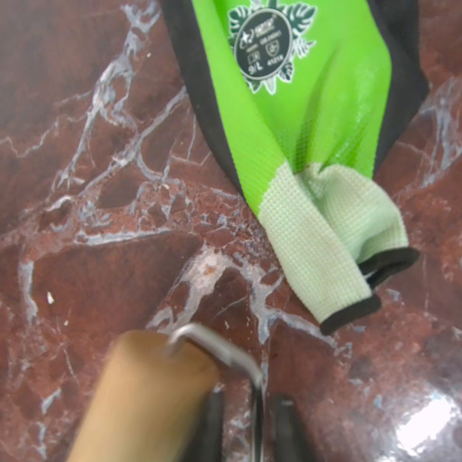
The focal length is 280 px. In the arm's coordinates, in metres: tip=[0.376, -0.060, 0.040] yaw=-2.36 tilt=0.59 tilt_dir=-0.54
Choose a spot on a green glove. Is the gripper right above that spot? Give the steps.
Green glove: at (309, 126)
Spot straight below the gripper: (259, 372)
Offset right in the picture ≈ 0.023 m
Offset up in the picture ≈ 0.101 m
Picture right, in the arm's axes = (cos(yaw), sin(yaw)) = (cos(-2.36), sin(-2.36)) = (-0.710, -0.704)
Picture up, in the arm's axes = (-sin(yaw), cos(yaw)) = (0.704, -0.710)
Move = offset right × picture right + offset up × picture up = 0.023 × (-0.710, -0.704) + 0.101 × (0.704, -0.710) = (0.055, -0.088) m
Goal = tip + move = (0.376, -0.060) + (0.055, -0.088) = (0.431, -0.148) m
Distance to move = √(0.055² + (-0.088)²) = 0.104 m
Lined up (within 0.02 m)? 0.104 ≥ 0.02, so no
